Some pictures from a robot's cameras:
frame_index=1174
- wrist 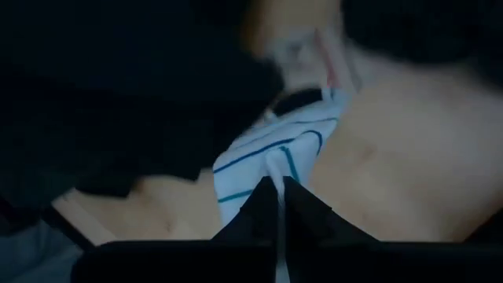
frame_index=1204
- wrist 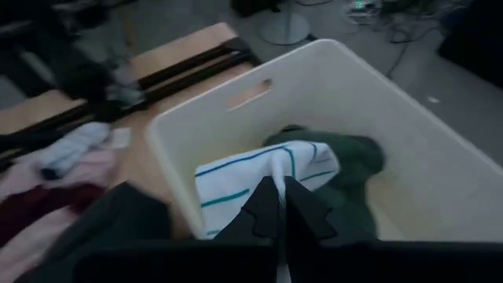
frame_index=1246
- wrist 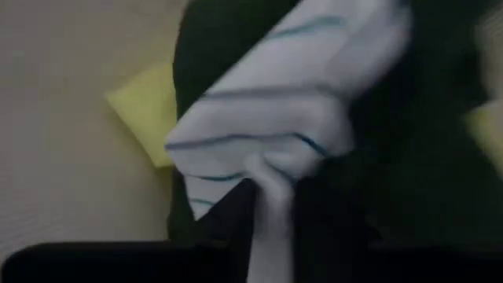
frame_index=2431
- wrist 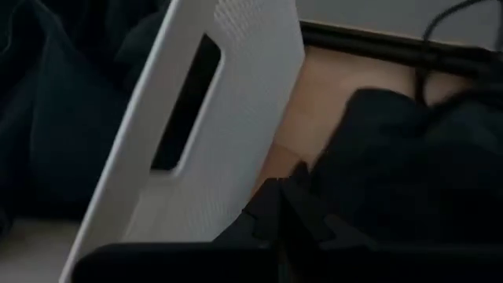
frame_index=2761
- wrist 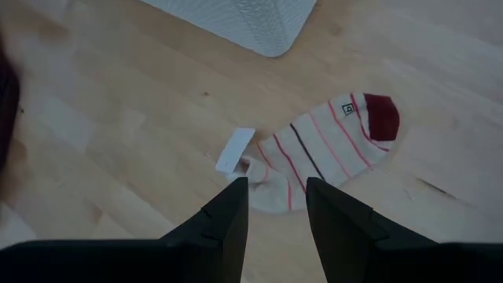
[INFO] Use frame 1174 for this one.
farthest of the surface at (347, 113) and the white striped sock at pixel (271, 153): the surface at (347, 113)
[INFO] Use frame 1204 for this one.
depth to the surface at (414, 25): 2090 mm
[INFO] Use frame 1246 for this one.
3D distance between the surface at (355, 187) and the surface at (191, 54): 98 mm
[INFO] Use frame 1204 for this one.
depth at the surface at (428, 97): 1702 mm
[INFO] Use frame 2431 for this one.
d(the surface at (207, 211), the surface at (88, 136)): 136 mm
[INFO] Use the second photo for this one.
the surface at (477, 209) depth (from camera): 306 mm
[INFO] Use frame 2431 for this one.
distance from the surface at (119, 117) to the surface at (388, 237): 238 mm
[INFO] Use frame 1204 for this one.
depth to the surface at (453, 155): 300 mm
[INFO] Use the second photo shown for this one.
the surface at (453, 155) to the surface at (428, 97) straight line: 1720 mm
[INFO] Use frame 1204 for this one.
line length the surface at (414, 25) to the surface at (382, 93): 2291 mm
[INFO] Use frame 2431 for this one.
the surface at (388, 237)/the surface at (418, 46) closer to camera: the surface at (388, 237)
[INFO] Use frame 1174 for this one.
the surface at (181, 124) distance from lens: 220 mm
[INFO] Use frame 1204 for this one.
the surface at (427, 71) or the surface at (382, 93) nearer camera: the surface at (382, 93)
